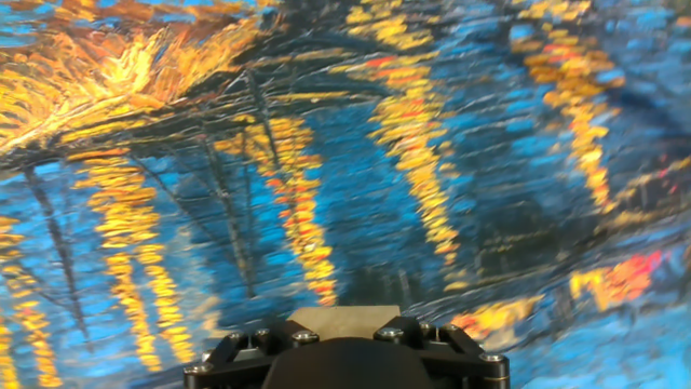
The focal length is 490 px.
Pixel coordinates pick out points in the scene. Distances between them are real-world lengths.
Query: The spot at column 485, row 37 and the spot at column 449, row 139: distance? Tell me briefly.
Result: Roughly 8.9 cm.
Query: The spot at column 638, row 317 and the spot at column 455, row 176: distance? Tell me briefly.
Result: Roughly 20.5 cm.
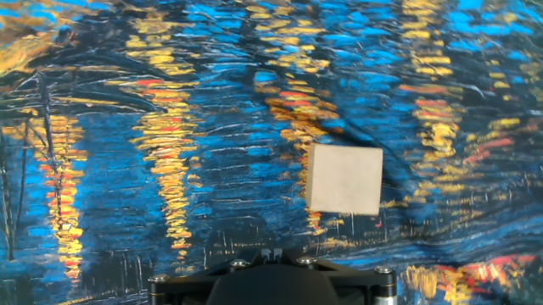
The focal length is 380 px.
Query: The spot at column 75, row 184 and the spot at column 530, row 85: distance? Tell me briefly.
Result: Roughly 47.7 cm.
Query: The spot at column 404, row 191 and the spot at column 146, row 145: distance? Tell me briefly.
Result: Roughly 26.8 cm.
